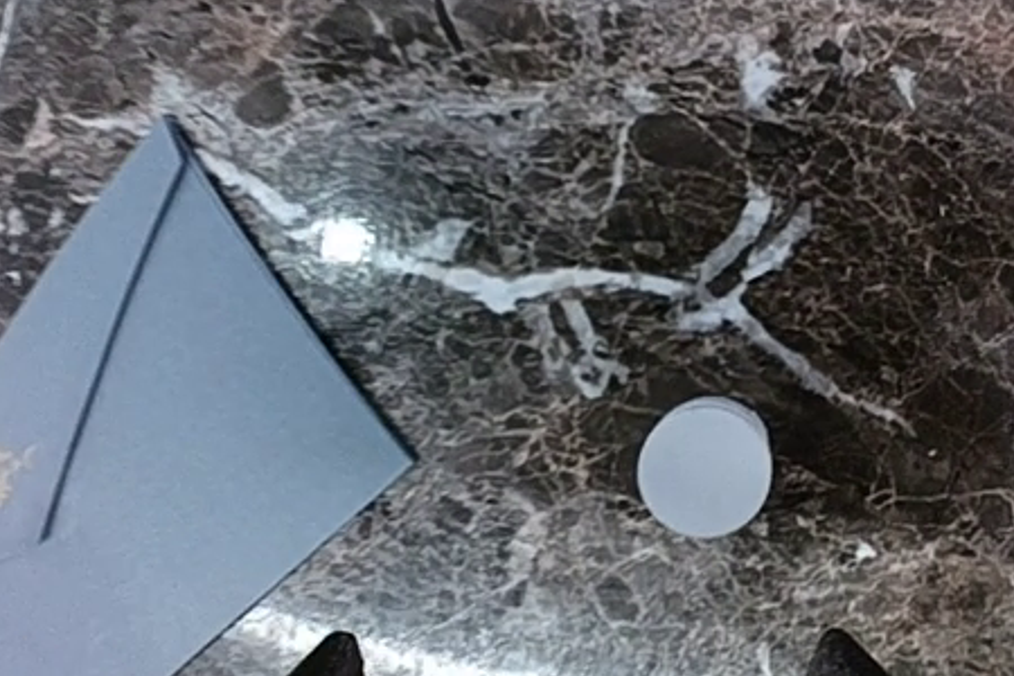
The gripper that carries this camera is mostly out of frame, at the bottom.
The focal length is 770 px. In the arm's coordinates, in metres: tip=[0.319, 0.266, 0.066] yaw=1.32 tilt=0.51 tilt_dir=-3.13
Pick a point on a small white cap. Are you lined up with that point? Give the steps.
Small white cap: at (706, 469)
Spot straight below the gripper: (628, 548)
Offset right in the picture: about 0.015 m
Offset up in the picture: about 0.021 m
Picture right, in the arm's axes = (cos(yaw), sin(yaw)) = (cos(1.32), sin(1.32)) = (0.248, 0.969)
Picture up, in the arm's axes = (-sin(yaw), cos(yaw)) = (-0.969, 0.248)
Move = offset right * picture right + offset up * picture up = 0.015 * (0.248, 0.969) + 0.021 * (-0.969, 0.248) = (-0.017, 0.020) m
New position = tip + move = (0.319, 0.266) + (-0.017, 0.020) = (0.302, 0.286) m
Length of the move = sqrt((-0.017)^2 + 0.020^2) = 0.026 m
Lined up (within 0.02 m)? 0.026 >= 0.02, so no
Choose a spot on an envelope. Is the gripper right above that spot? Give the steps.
Envelope: at (161, 438)
Spot straight below the gripper: (628, 548)
Offset right in the picture: about -0.116 m
Offset up in the picture: about 0.018 m
Picture right, in the arm's axes = (cos(yaw), sin(yaw)) = (cos(1.32), sin(1.32)) = (0.248, 0.969)
Picture up, in the arm's axes = (-sin(yaw), cos(yaw)) = (-0.969, 0.248)
Move = offset right * picture right + offset up * picture up = -0.116 * (0.248, 0.969) + 0.018 * (-0.969, 0.248) = (-0.046, -0.108) m
New position = tip + move = (0.319, 0.266) + (-0.046, -0.108) = (0.273, 0.158) m
Length of the move = sqrt((-0.046)^2 + (-0.108)^2) = 0.117 m
Lined up (within 0.02 m)? 0.117 >= 0.02, so no
